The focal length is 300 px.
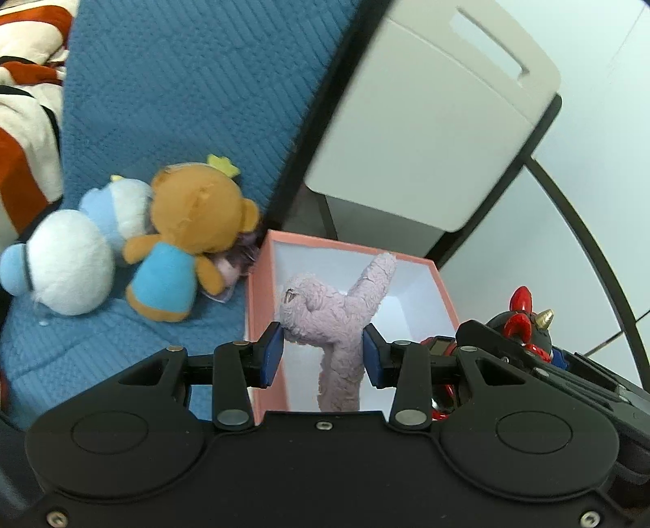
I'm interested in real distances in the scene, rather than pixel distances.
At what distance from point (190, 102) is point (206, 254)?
19.9cm

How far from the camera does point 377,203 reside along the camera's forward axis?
1.428 feet

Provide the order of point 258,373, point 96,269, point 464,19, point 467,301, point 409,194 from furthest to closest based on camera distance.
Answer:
point 467,301
point 409,194
point 96,269
point 464,19
point 258,373

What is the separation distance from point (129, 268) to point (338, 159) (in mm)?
344

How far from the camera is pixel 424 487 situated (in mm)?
40

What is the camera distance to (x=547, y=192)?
438 mm

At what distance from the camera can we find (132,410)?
2.12 inches

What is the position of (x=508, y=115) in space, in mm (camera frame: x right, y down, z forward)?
(271, -207, 346)

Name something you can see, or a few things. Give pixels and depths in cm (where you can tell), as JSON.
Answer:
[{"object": "lilac plush", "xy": [328, 321], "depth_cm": 13.4}, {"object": "pink box", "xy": [260, 292]}]

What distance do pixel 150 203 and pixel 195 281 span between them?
0.13 m

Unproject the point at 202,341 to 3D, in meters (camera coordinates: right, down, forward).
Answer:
(-0.169, 0.116, 0.390)

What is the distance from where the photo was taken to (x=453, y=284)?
625 mm

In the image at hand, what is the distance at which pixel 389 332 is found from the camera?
50.6 centimetres

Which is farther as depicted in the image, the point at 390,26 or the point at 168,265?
the point at 168,265

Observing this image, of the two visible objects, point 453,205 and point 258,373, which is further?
point 453,205

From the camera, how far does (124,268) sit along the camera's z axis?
389 mm

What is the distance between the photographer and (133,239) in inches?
13.53

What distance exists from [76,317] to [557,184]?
0.81 metres
